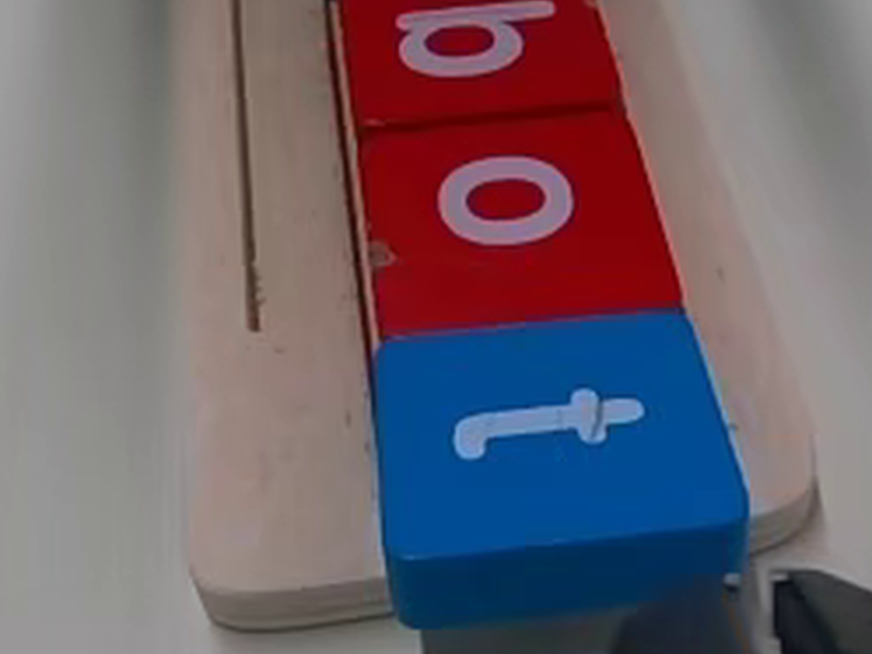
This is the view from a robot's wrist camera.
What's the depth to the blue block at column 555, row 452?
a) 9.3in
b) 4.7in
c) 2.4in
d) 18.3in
b
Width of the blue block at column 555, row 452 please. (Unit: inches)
1.2in
